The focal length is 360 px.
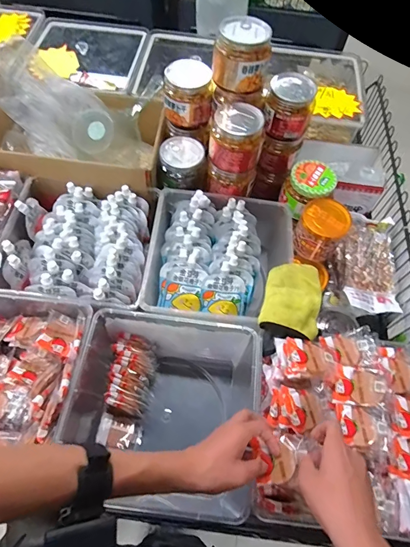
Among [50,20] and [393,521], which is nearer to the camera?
[393,521]

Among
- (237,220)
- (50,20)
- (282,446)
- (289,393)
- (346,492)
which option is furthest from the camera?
(50,20)

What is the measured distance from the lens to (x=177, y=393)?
73.7 centimetres

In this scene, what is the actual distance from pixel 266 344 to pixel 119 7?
1.57 m

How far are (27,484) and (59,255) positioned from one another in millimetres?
469

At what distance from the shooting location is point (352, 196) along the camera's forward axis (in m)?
0.88

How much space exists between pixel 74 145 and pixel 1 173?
6.68 inches

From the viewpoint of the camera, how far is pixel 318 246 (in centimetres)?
75.2

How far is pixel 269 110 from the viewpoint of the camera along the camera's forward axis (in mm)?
762

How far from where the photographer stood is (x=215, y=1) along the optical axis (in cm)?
137.3

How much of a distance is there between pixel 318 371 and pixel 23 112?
32.87 inches

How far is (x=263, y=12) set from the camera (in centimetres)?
144.8

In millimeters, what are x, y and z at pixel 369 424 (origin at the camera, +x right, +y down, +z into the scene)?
(249, 228, 541)

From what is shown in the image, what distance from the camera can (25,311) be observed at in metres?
0.69

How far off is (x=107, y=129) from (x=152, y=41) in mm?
384

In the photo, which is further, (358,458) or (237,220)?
(237,220)

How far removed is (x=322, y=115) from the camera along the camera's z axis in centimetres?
85.9

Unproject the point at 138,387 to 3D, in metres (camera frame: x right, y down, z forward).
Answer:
(-0.124, 0.214, 0.671)

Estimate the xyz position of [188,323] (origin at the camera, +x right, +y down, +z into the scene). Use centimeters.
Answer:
(-3.1, 9.3, 66.2)

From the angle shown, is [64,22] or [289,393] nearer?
[289,393]

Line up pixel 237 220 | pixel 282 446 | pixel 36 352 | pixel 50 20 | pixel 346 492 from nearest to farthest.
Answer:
1. pixel 346 492
2. pixel 282 446
3. pixel 36 352
4. pixel 237 220
5. pixel 50 20

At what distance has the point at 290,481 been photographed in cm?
48.4

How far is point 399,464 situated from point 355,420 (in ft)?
0.28
